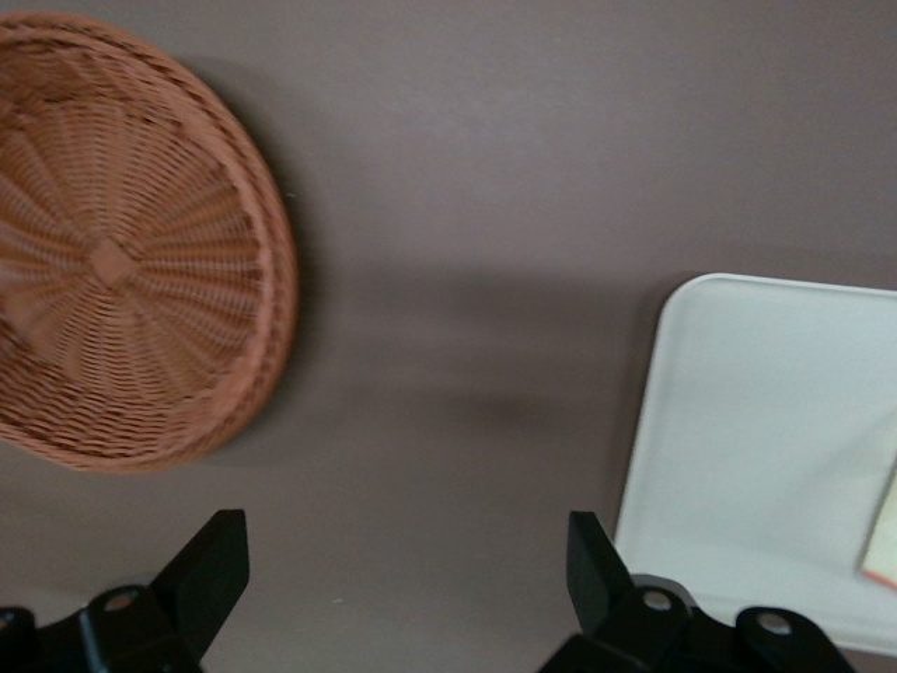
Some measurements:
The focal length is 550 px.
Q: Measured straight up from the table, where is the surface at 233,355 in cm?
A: Relative to the table, the height of the surface at 233,355 is 1.6 centimeters.
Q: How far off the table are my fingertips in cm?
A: The fingertips are 22.8 centimeters off the table.
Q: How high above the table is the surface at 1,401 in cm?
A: The surface at 1,401 is 4.5 centimeters above the table.
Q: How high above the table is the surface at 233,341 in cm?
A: The surface at 233,341 is 1.5 centimeters above the table.
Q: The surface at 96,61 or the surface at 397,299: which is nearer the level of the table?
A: Of the surface at 96,61 and the surface at 397,299, the surface at 397,299 is lower.
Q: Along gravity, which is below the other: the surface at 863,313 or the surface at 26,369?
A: The one that's lower is the surface at 863,313.
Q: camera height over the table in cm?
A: The lens's height over the table is 36.8 centimeters.
